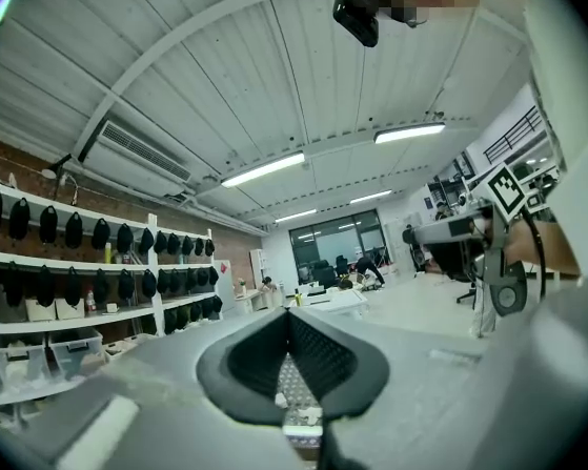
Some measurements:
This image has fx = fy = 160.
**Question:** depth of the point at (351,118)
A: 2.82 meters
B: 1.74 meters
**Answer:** B

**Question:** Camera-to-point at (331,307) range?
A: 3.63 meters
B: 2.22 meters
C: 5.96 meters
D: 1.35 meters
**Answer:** D

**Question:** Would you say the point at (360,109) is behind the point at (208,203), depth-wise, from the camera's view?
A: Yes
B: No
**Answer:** B

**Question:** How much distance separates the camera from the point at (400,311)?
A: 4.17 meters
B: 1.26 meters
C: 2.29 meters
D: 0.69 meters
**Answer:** C

